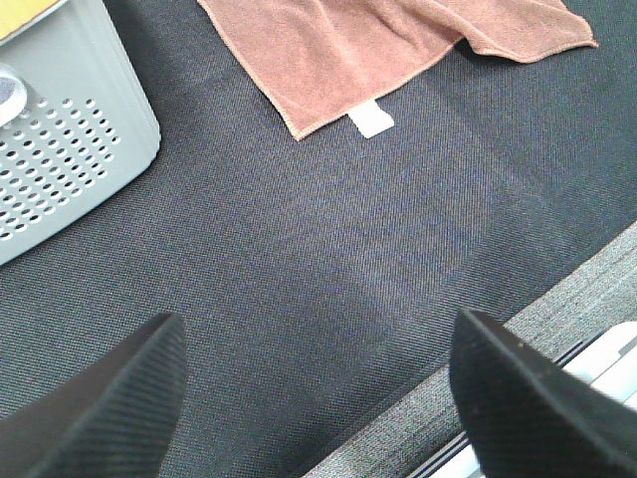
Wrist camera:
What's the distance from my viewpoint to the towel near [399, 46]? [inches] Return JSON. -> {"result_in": 17.1}
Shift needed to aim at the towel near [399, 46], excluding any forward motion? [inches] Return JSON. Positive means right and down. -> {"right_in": 3.1, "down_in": -2.3}
